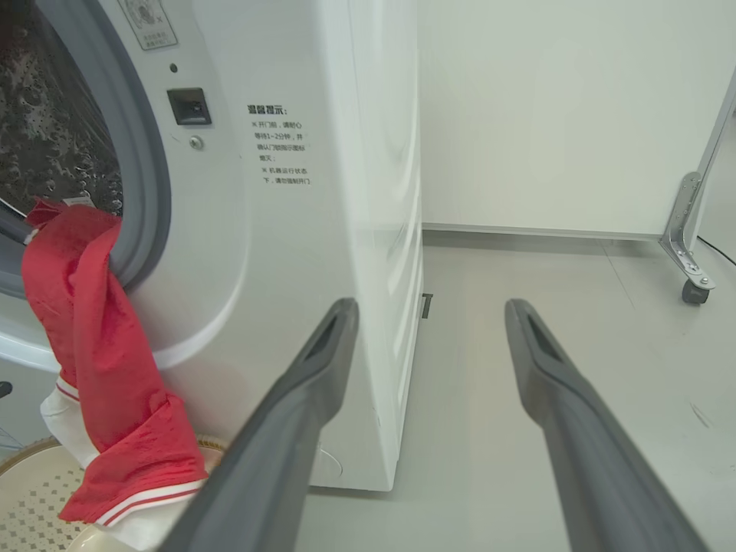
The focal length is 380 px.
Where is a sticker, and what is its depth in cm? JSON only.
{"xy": [282, 144], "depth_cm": 21.5}
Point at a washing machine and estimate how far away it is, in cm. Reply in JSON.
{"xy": [211, 117], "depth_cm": 22.4}
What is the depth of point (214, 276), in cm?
29.7
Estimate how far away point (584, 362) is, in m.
0.68
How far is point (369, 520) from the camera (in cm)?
46.4
